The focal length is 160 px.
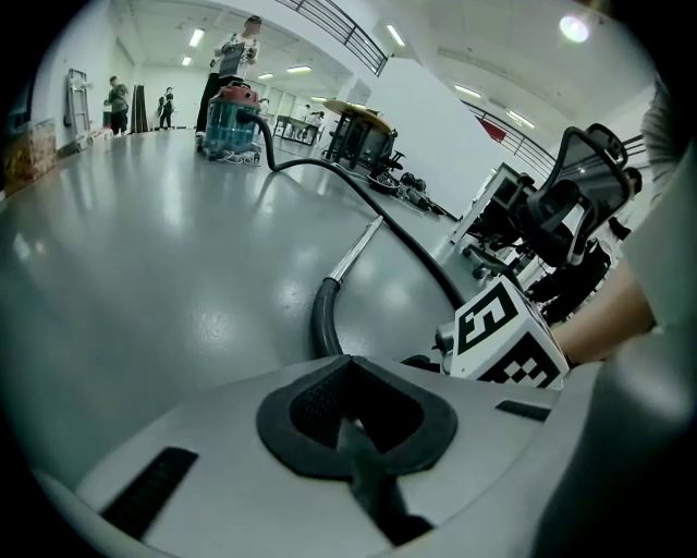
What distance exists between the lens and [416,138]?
3.23m

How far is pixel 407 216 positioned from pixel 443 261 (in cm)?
60.2

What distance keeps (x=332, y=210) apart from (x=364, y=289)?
439 mm

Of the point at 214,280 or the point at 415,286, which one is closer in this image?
the point at 214,280

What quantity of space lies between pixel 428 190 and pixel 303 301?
4.53m

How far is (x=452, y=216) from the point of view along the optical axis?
3.61 metres

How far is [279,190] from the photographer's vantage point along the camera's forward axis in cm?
65.2

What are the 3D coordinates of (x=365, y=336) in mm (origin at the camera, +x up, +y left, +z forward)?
(-114, -32, 297)

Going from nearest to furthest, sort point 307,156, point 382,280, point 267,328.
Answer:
point 267,328 → point 382,280 → point 307,156

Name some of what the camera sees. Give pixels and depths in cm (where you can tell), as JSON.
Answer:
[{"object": "vacuum cleaner", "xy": [230, 123]}, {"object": "hose", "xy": [323, 316], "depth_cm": 26.5}]

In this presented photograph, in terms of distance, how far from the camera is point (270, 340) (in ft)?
0.74

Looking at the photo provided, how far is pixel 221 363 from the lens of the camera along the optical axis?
0.17 metres

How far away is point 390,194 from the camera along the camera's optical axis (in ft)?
5.71

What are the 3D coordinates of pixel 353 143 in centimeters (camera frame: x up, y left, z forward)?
(230.0, -8.9, 240.8)

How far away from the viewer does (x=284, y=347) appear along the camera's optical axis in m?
0.23

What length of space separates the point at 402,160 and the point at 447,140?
1.23 meters

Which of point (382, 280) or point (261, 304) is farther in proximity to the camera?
point (382, 280)

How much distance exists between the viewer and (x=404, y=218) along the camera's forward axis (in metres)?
1.14
